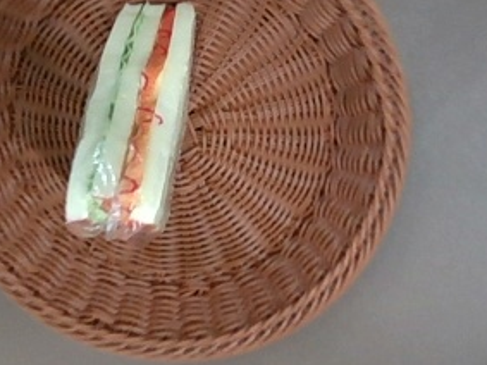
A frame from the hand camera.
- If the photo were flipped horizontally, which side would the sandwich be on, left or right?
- right
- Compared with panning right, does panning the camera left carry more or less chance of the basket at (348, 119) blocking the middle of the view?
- less
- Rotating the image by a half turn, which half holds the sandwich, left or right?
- right
